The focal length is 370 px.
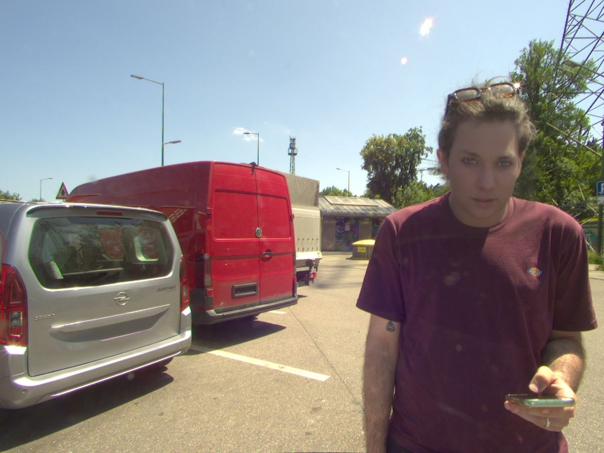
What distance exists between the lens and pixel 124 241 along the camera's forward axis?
12.9ft

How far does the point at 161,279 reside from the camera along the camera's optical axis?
3718 mm

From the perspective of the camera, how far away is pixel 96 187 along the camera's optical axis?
23.1ft

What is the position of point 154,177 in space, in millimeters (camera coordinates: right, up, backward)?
(-2380, 717, -5805)

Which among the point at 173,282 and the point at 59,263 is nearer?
the point at 59,263

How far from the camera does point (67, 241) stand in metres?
3.37

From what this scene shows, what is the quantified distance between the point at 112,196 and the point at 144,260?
111 inches

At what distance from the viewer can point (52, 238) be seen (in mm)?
3187

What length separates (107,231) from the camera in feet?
10.9

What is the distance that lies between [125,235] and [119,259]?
1.10 metres

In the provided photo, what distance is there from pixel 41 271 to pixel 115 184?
4099mm

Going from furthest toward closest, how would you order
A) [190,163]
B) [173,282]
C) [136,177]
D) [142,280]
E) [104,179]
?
1. [104,179]
2. [136,177]
3. [190,163]
4. [173,282]
5. [142,280]

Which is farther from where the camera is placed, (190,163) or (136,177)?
(136,177)

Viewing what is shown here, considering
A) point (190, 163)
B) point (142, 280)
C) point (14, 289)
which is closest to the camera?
point (14, 289)

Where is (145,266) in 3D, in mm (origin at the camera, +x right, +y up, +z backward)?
(-1687, -396, -3877)

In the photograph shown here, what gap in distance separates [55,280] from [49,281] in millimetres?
52

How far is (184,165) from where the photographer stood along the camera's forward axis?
5361mm

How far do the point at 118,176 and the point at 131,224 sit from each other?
3.42 m

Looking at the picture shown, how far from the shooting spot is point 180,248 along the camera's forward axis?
4064mm

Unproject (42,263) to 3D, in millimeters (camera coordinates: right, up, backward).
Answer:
(-2041, -274, -2901)

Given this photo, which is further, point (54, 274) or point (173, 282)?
point (173, 282)

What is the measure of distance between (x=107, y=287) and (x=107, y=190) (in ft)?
13.5

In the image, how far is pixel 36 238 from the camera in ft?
9.68
